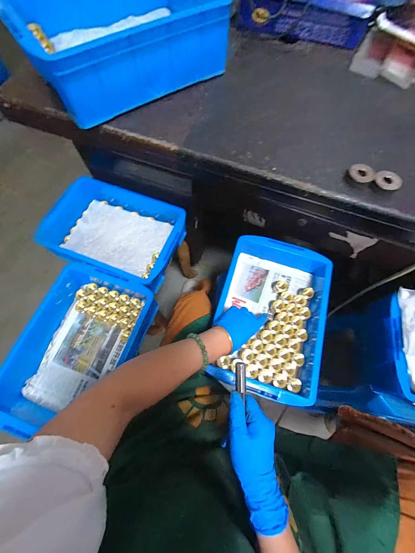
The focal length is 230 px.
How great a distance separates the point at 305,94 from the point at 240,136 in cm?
18.1

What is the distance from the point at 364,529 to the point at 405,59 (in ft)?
2.95

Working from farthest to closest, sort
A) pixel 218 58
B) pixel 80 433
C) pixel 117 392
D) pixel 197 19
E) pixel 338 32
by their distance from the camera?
pixel 338 32 → pixel 218 58 → pixel 197 19 → pixel 117 392 → pixel 80 433

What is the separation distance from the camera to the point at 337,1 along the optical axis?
1.576ft

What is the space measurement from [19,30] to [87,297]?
505 mm

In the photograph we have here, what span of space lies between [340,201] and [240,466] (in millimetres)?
424

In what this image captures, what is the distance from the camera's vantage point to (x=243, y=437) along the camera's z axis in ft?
0.97

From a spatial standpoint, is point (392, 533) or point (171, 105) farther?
point (171, 105)

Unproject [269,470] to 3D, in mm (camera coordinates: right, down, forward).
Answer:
(80, 251, 291)

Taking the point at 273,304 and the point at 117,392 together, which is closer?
the point at 117,392

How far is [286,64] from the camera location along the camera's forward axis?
499 millimetres

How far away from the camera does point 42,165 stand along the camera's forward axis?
4.140 feet

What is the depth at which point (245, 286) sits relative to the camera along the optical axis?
0.61 metres

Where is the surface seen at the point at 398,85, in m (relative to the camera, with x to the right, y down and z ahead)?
(0.406, -0.406, 0.477)

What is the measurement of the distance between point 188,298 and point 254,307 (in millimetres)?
175

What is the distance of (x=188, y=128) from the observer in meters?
0.43

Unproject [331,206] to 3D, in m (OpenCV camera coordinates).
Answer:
(0.217, -0.122, 0.394)

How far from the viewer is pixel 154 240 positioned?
0.67 m

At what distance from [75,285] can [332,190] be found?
0.64m

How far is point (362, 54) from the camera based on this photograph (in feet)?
1.67

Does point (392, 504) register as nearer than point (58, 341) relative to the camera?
Yes

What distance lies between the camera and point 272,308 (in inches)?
22.84

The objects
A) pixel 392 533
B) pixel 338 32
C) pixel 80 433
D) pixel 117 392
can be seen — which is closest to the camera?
pixel 80 433
